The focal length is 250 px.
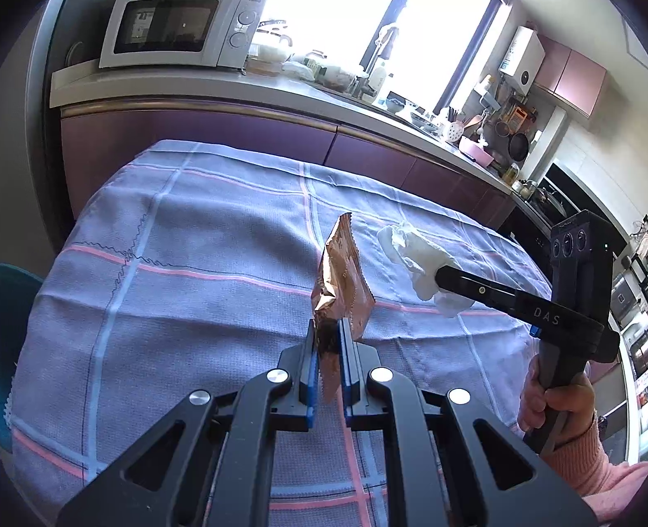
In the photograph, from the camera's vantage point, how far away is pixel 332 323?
11.2 cm

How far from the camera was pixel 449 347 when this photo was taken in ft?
0.695

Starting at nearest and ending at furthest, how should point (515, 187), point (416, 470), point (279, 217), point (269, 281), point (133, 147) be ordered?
point (416, 470) < point (269, 281) < point (279, 217) < point (133, 147) < point (515, 187)

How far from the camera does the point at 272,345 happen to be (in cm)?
15.1

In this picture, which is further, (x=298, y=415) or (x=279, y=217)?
(x=279, y=217)

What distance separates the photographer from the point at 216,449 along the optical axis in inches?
2.19

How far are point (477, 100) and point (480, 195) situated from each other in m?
0.744

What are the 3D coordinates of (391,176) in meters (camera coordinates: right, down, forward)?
(0.219, -0.281, 0.773)

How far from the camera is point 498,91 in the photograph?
113.4cm

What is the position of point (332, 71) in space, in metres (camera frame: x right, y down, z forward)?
(0.032, -0.818, 0.860)

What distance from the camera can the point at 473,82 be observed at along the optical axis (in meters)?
1.119

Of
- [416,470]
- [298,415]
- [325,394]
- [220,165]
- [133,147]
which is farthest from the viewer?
[133,147]

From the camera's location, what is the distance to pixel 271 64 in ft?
2.005

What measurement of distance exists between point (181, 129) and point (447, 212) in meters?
0.566

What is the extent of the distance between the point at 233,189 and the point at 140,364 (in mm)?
197

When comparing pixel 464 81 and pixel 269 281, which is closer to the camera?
pixel 269 281

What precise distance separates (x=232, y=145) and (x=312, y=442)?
55.9 centimetres

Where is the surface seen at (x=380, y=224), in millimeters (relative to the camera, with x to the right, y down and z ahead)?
(73, -51, 321)

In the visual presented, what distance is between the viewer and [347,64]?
85.1 centimetres

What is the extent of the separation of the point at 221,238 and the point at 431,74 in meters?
1.689

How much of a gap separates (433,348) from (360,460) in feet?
0.405

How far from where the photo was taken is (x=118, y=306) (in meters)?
0.122

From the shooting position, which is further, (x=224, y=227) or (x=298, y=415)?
(x=224, y=227)
